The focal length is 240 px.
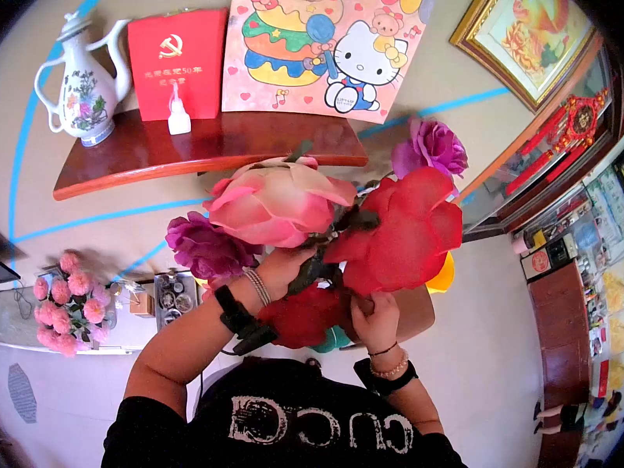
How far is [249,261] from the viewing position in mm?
443

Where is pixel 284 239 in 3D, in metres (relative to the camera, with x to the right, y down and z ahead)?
(-0.033, 0.007, 0.285)

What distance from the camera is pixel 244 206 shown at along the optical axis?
0.852 feet

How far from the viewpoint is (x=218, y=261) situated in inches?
16.02

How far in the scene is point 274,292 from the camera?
1.071ft

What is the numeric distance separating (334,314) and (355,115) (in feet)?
1.263

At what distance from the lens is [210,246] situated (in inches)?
15.40

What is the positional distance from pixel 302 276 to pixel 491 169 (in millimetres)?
1013

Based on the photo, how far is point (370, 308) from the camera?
34.3 cm

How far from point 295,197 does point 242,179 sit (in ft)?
0.238

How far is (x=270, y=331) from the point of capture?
315 millimetres

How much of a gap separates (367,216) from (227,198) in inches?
7.61

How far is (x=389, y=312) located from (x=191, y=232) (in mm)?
358

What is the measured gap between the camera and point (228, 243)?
1.328ft

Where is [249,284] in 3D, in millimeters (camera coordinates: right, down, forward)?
(-83, 66, 307)

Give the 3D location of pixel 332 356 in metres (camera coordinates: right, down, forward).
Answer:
(0.129, 0.736, 1.310)

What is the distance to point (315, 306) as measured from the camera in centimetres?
44.1
